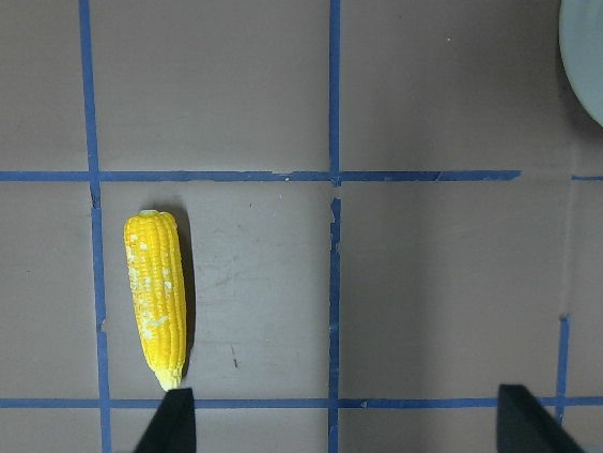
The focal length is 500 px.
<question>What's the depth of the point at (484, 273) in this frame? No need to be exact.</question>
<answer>It's 51 cm away.</answer>
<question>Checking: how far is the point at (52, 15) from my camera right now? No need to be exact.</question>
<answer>Its depth is about 47 cm.</answer>
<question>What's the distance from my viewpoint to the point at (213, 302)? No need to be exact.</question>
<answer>Estimated at 51 cm.</answer>
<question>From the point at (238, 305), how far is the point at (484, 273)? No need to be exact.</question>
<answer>~25 cm</answer>
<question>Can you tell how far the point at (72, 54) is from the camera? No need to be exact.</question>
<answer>About 47 cm from the camera.</answer>
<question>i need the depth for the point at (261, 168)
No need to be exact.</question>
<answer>That's 49 cm.</answer>
